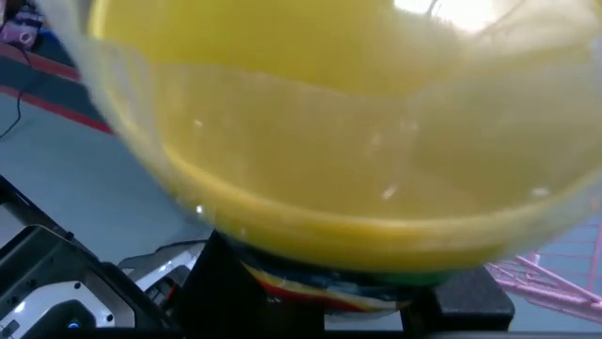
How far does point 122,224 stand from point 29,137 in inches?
22.98

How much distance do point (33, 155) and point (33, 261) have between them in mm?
1098

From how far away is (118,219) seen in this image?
1.12 m

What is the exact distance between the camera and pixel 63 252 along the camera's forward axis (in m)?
0.43

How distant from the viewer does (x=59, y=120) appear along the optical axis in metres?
1.25

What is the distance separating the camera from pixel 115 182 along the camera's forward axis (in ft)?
3.83

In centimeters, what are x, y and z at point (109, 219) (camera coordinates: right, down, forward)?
(-69.3, 18.4, 112.2)

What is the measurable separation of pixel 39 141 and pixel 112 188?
0.41 metres

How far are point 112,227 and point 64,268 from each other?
2.555 feet

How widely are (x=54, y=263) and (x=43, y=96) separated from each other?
1.18 meters

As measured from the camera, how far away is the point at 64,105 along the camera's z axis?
1.24m

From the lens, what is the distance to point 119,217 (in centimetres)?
112.0

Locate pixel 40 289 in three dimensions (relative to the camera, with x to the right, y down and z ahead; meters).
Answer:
(-0.346, 0.161, 0.411)

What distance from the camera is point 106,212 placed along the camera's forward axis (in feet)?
3.72

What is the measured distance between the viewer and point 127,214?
1121mm

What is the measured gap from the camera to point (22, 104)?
4.176 ft

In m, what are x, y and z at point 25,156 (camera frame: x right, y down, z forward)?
(-1.101, -0.052, 1.235)
